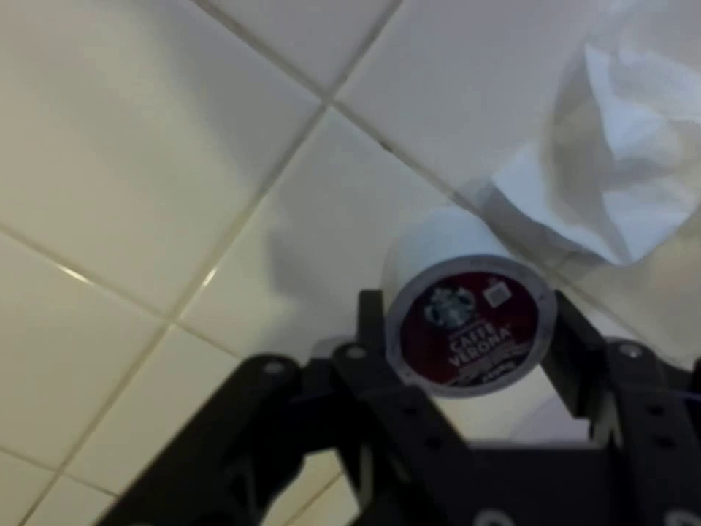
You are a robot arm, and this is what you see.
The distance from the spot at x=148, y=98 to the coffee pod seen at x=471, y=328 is 5.1 inches.
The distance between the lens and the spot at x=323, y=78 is 7.0 inches.
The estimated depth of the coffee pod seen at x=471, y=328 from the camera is 5.8 inches.
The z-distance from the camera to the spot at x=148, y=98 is 7.1 inches.
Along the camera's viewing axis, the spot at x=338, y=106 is 7.2 inches out.
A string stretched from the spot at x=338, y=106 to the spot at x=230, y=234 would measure 2.5 inches.
